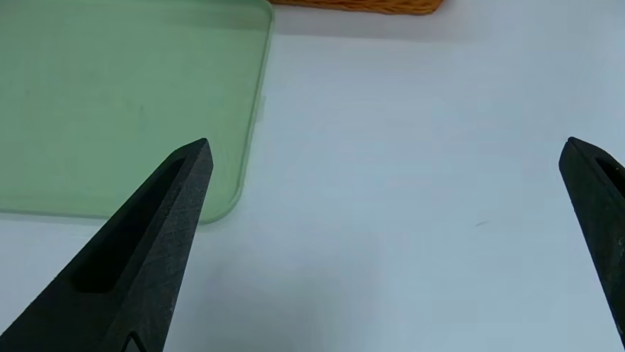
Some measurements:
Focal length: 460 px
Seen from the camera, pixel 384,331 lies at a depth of 326 millimeters.
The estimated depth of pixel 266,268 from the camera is 353 millimeters.
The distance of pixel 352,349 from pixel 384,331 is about 26 millimeters.
